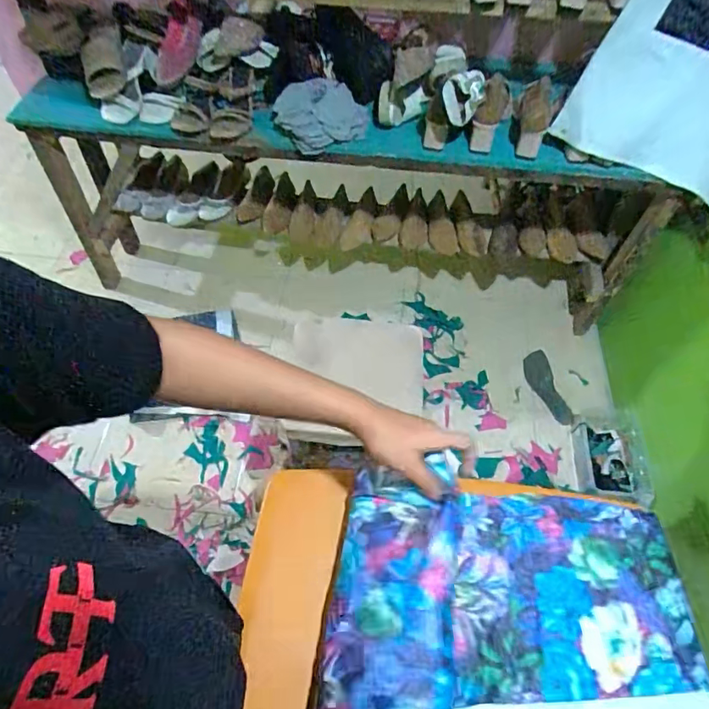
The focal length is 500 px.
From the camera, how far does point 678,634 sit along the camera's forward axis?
0.519 meters

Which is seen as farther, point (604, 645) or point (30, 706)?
point (604, 645)

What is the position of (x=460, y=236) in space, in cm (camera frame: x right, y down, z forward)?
(32.8, -36.5, 157.1)

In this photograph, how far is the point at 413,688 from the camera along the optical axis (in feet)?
1.241

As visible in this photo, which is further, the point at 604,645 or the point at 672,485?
the point at 672,485

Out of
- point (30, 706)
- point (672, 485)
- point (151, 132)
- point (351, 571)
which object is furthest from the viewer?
point (672, 485)

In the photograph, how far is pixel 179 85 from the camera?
1112 mm

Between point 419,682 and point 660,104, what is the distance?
1104 mm

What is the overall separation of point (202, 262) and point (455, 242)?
923 millimetres

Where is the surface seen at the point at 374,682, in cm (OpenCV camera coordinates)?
(1.6, 26.3, 39.7)

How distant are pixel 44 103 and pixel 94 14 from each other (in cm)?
21.9

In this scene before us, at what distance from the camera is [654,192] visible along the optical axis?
1.164 metres

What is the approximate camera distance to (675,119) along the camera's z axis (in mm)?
1009

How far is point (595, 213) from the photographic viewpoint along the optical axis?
1.403 metres

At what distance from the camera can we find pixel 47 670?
17.8 cm

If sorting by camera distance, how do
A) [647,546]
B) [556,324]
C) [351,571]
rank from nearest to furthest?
[351,571], [647,546], [556,324]

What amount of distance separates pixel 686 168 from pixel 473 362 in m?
0.707

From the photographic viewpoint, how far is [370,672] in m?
0.405

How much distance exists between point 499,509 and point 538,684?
0.558 ft

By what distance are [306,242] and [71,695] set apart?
5.304 feet

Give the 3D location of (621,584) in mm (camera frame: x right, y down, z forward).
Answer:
(292, 252, 546)

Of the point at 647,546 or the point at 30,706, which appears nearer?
the point at 30,706

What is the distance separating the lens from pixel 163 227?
1726 millimetres
